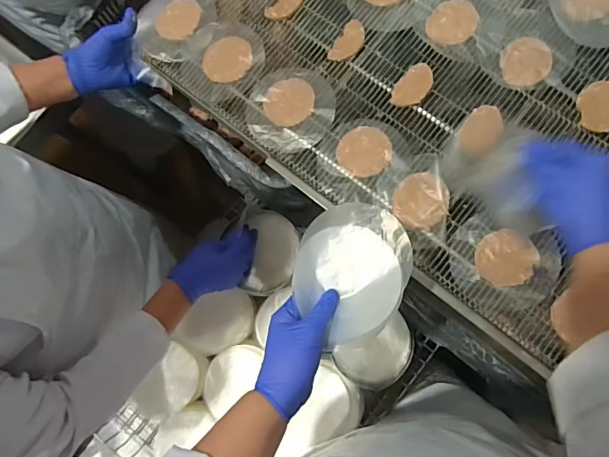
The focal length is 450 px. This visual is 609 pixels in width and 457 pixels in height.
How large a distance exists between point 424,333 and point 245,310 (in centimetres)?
32.2

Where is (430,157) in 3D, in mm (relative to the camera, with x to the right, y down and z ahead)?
(164, -92, 577)

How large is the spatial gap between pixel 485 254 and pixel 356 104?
0.851 feet

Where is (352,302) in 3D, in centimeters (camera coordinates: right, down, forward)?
(5.2, 7.9, 48.3)

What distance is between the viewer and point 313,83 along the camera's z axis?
623mm

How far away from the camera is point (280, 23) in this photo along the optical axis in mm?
646

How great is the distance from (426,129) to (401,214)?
0.122 meters

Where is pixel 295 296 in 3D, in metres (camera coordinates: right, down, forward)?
(-0.009, 0.073, 0.484)

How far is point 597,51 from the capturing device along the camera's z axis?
22.50 inches

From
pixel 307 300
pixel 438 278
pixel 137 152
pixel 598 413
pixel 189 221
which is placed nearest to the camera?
pixel 598 413

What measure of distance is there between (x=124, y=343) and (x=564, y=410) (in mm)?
515

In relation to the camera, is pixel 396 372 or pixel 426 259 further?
pixel 396 372

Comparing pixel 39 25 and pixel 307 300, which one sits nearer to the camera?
pixel 307 300

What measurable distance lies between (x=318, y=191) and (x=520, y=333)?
0.304 metres

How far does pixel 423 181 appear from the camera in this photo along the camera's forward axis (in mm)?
571

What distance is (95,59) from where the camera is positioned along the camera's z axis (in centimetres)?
68.7

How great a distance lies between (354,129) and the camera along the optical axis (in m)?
0.606

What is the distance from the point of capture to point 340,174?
0.597m

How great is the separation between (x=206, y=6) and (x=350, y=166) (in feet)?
1.128

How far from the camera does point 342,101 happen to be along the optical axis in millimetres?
611

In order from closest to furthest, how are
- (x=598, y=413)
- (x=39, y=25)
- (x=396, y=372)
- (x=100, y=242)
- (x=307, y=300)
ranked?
(x=598, y=413) < (x=307, y=300) < (x=100, y=242) < (x=396, y=372) < (x=39, y=25)

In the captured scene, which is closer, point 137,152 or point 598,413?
point 598,413

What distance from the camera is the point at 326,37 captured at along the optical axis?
0.631m
